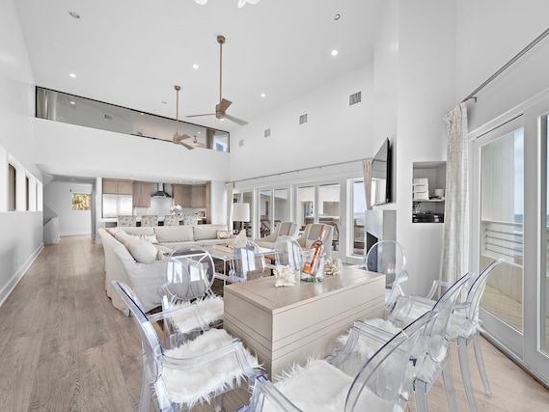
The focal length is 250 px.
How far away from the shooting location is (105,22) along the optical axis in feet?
14.3

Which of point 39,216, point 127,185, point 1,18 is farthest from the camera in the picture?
point 127,185

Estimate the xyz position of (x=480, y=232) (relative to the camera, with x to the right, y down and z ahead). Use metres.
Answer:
(2.39, 0.30, 2.75)

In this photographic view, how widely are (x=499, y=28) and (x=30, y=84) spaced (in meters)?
8.47

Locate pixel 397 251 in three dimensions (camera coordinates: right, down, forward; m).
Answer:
(1.35, 0.50, 2.65)

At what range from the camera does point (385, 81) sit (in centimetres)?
371

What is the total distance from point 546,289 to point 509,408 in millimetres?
919

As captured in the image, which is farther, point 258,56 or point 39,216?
point 39,216

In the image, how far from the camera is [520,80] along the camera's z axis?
204cm

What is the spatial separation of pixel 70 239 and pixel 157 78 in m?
7.94

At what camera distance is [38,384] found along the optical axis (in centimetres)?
189

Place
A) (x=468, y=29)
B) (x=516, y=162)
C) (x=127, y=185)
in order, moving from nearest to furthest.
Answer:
(x=516, y=162), (x=468, y=29), (x=127, y=185)

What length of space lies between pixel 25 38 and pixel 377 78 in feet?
21.4

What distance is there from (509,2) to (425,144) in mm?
1431

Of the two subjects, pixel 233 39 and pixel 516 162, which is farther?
pixel 233 39

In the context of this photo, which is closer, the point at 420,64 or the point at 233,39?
the point at 420,64

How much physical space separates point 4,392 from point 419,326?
2.74 meters

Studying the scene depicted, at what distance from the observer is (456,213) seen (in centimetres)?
274

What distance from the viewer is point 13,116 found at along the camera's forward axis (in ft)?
13.7

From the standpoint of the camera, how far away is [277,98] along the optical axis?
23.5ft

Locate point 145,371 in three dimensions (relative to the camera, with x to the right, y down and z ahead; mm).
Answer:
(-610, 790, 1204)

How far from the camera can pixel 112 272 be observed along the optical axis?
357 cm

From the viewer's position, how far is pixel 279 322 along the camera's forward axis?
1.29 m
